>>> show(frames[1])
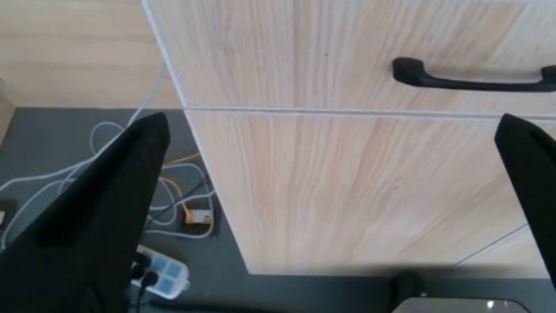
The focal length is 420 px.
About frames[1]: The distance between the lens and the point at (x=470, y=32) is 26.0 centimeters.
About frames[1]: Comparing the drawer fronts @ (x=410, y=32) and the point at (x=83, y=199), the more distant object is the drawer fronts @ (x=410, y=32).
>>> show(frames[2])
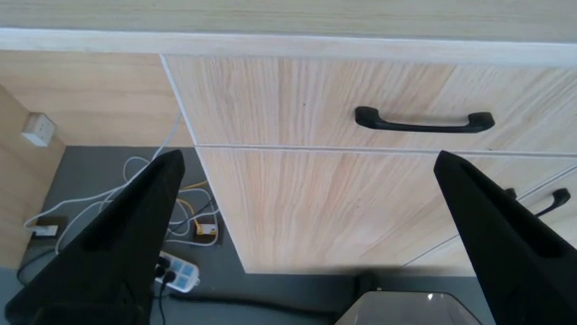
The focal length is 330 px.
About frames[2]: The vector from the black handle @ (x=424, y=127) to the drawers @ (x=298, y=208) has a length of 24.7 centimeters.
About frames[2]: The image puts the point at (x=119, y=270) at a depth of 7.8 centimeters.
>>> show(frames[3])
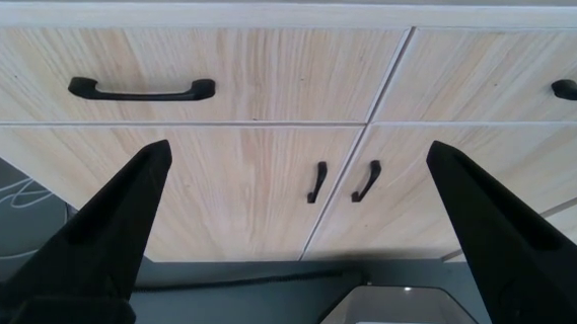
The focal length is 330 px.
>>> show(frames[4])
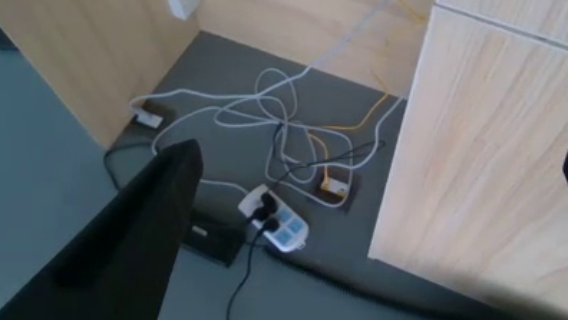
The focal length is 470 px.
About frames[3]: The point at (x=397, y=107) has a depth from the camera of 34.4 centimeters.
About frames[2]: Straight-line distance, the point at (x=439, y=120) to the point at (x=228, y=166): 22.6 centimeters.
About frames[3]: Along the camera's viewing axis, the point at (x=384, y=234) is 75.4 centimeters out.
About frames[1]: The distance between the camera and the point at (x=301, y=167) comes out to 44.5 centimeters.
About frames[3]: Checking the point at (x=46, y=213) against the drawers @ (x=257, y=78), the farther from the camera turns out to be the point at (x=46, y=213).
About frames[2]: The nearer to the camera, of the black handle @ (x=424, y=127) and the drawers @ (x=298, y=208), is the black handle.
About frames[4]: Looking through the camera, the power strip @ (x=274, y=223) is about 102.7 centimeters away.
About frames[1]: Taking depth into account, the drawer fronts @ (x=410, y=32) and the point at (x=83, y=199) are 22.7 centimeters apart.
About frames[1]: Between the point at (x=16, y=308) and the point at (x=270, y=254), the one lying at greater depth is the point at (x=270, y=254).
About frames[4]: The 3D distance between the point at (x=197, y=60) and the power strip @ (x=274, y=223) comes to 47.7 centimeters.
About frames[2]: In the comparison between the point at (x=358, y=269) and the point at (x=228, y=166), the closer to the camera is the point at (x=228, y=166).
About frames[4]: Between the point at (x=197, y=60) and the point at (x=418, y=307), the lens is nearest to the point at (x=418, y=307).
